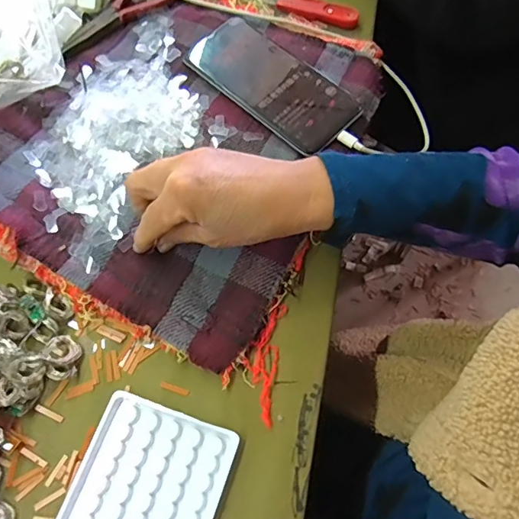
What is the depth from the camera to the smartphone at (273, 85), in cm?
42.1
